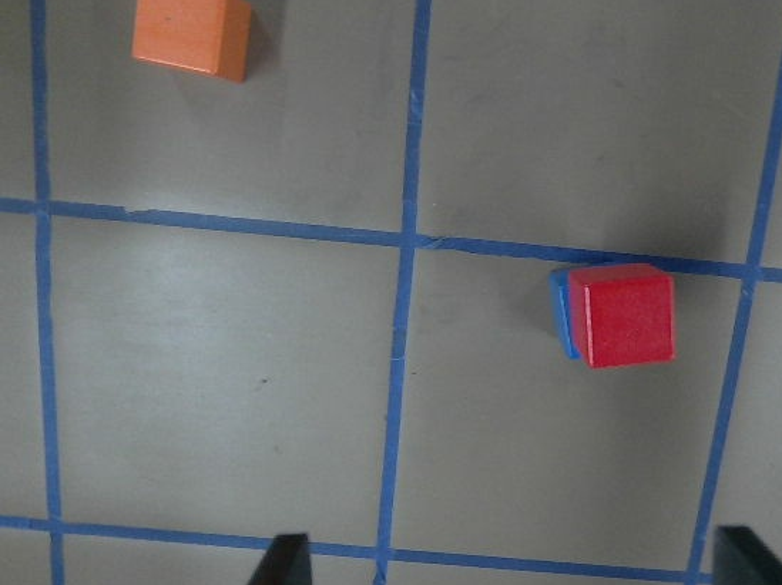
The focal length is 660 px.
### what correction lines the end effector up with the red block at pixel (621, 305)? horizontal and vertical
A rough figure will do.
right by 8cm, up by 4cm

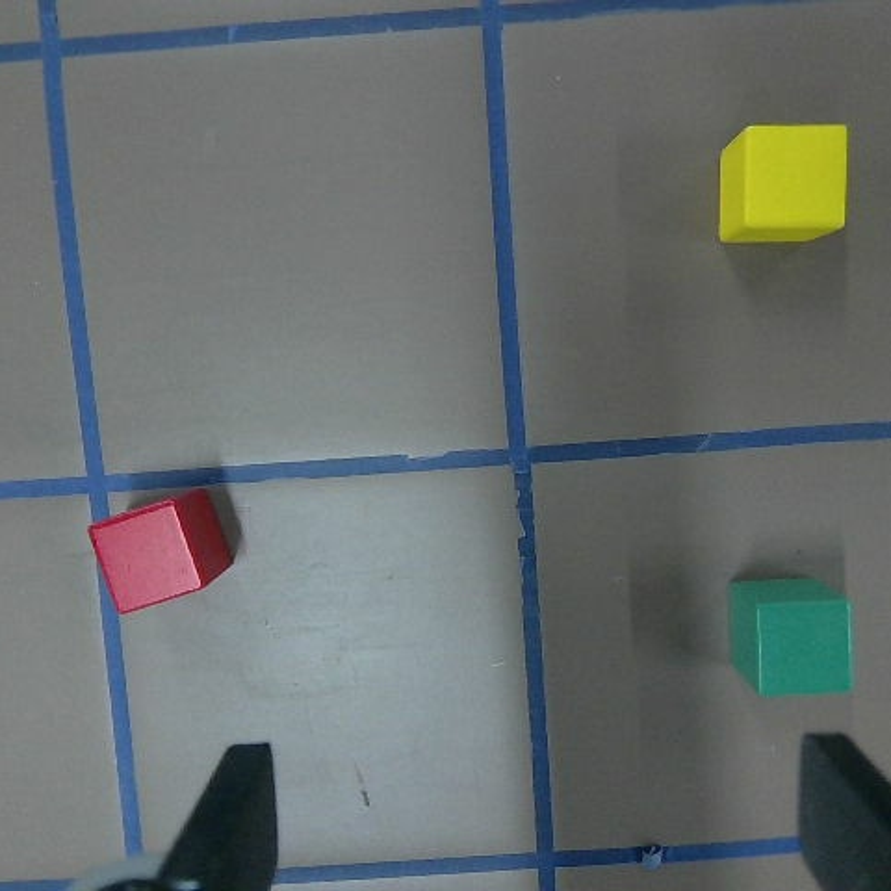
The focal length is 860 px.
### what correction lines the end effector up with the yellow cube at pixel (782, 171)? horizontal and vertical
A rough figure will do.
right by 14cm, up by 16cm

